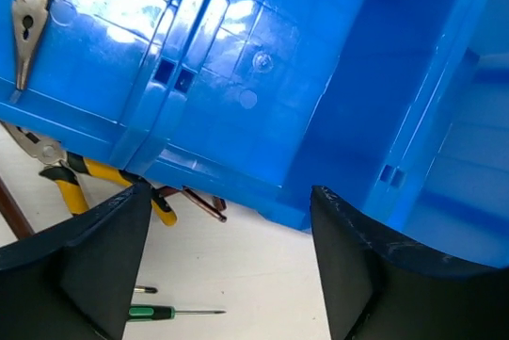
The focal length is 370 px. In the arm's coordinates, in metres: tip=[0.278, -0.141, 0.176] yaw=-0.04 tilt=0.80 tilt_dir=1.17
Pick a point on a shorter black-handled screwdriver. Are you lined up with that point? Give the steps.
Shorter black-handled screwdriver: at (139, 313)
Spot straight below the gripper: (169, 143)
Error right in the image ~ -0.029 m
Error up in the image ~ -0.144 m
Image right, in the arm's axes = (cos(yaw), sin(yaw)) = (cos(-0.04), sin(-0.04)) = (0.999, -0.040)
Image up, in the arm's axes = (-sin(yaw), cos(yaw)) = (0.040, 0.999)
Move = error right * image right + error up * image up = -0.029 * (0.999, -0.040) + (-0.144) * (0.040, 0.999) = (-0.035, -0.143) m
Target = tip + move = (0.278, -0.141) + (-0.035, -0.143) = (0.243, -0.284) m
Distance to move = sqrt((-0.035)**2 + (-0.143)**2) = 0.147 m
Lined up (within 0.02 m)? 0.147 >= 0.02, so no
